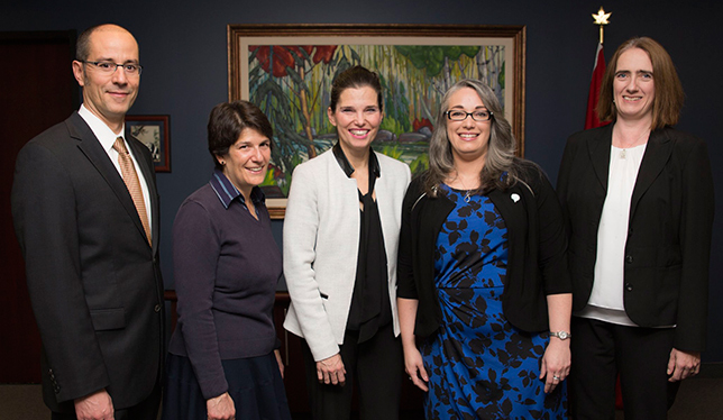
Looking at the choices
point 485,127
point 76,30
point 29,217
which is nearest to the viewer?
point 29,217

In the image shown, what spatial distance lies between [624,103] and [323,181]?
117 centimetres

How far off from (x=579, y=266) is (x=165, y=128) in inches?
112

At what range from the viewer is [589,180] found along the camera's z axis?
6.23 feet

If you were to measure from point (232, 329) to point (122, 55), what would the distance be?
93 cm

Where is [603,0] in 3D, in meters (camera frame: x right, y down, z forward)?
(1.72, -1.49, 3.54)

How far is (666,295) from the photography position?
180 centimetres

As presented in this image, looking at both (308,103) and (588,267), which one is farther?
(308,103)

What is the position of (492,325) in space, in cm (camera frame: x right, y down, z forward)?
(44, 39, 167)

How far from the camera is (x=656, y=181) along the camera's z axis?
1794 millimetres

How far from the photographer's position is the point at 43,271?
135cm

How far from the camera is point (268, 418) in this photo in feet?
5.39

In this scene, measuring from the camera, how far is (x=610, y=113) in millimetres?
2037

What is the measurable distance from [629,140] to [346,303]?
1249mm

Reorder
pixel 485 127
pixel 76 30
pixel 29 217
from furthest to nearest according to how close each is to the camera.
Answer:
pixel 76 30, pixel 485 127, pixel 29 217

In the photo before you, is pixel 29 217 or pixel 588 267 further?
pixel 588 267

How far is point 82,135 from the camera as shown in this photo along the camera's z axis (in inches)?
58.7

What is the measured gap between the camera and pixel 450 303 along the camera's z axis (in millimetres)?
1718

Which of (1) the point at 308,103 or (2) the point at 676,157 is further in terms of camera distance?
(1) the point at 308,103

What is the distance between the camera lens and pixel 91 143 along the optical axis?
1500mm

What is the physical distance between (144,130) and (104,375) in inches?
96.2

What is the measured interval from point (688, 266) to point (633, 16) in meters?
2.50

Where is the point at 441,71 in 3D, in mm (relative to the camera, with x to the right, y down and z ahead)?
(573, -990, 3553)
